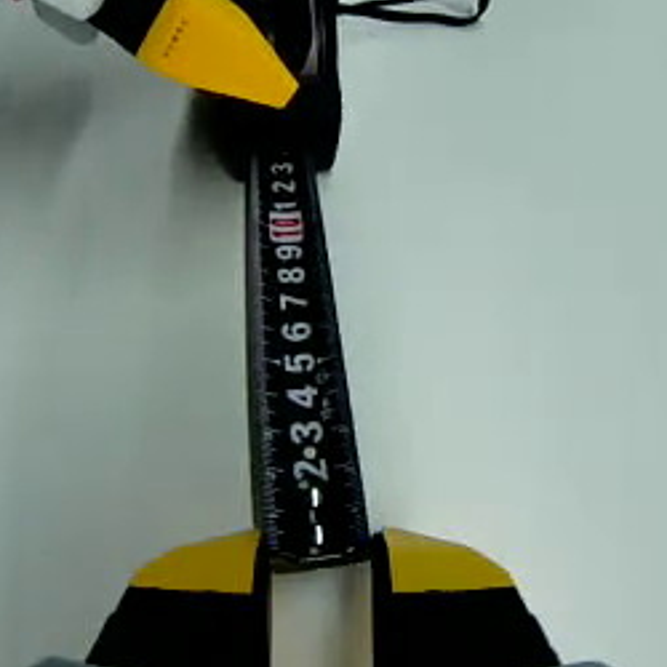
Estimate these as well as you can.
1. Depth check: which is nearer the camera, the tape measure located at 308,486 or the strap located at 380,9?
The tape measure.
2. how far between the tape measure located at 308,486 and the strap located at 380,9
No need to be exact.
27 cm.
